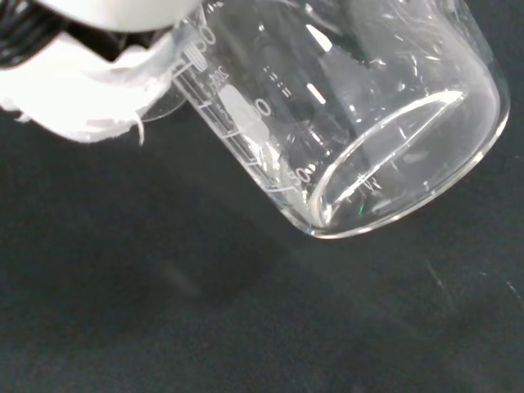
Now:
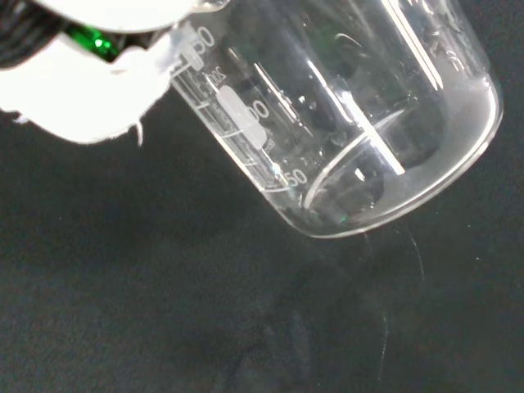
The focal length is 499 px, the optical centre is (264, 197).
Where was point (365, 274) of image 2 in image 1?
[448, 334]
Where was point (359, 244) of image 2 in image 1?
[431, 294]
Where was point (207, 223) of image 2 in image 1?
[230, 281]
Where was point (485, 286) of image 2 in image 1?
out of view
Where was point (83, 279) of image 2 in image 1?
[89, 359]
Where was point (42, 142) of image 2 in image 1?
[47, 210]
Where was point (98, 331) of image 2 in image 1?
out of view
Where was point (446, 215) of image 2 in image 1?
out of view
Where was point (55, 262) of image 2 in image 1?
[58, 340]
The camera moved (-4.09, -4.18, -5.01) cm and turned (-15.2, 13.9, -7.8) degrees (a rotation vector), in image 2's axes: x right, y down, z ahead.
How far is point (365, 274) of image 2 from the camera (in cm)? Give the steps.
In image 1: (448, 334)
Lens distortion: small
Corrected for the turn = (448, 334) rotated by (15.2, -13.9, 7.8) degrees = (305, 208)
Shift in y = 208 - 274 = -66 px
Pixels from centre = 208 - 197 = 11 px
Depth = (focal length · move down - pixels from centre · move ahead) / shift = (499 · (-4.18) - 11 · (-5.01)) / (-66) = (-2085.82 - (-55.11)) / (-66) = -2030.71 / (-66) = 30.8 cm
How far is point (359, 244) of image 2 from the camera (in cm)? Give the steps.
In image 1: (431, 294)
Lens distortion: small
Corrected for the turn = (431, 294) rotated by (15.2, -13.9, 7.8) degrees = (297, 171)
Shift in y = 171 - 244 = -73 px
Pixels from centre = 171 - 197 = -26 px
Depth = (focal length · move down - pixels from centre · move ahead) / shift = (499 · (-4.18) - (-26) · (-5.01)) / (-73) = (-2085.82 - 130.26) / (-73) = -2216.08 / (-73) = 30.4 cm
